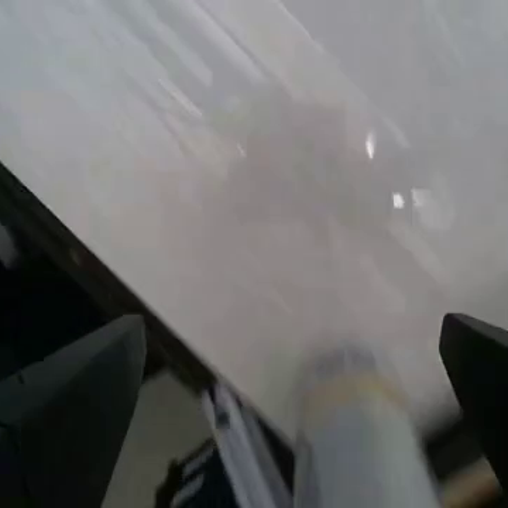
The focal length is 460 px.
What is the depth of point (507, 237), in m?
0.23
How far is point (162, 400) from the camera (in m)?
0.28
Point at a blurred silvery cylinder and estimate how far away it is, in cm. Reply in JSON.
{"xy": [352, 422], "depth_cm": 20.6}
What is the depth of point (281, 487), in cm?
25.3
